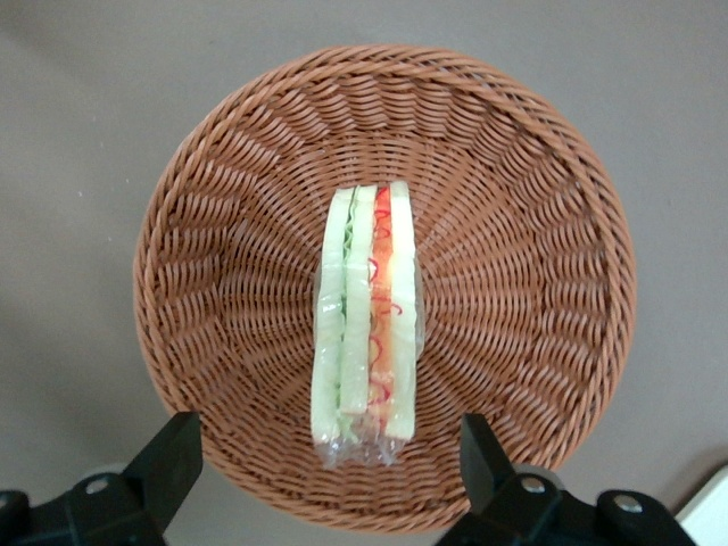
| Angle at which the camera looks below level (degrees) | 81 |
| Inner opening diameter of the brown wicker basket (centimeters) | 27.2 |
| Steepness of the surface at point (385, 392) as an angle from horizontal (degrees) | 33 |
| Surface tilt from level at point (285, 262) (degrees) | 4 |
